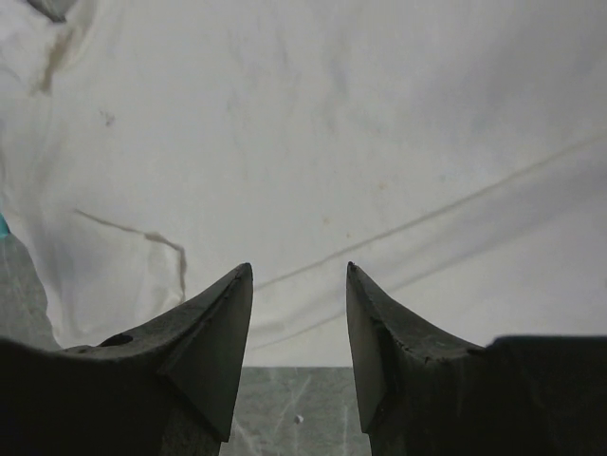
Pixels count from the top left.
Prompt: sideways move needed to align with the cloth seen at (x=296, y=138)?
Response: 0.007 m to the left

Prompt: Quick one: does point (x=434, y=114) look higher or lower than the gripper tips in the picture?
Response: higher

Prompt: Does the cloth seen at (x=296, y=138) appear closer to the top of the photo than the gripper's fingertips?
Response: yes

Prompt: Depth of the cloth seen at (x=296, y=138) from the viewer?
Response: 0.275 m

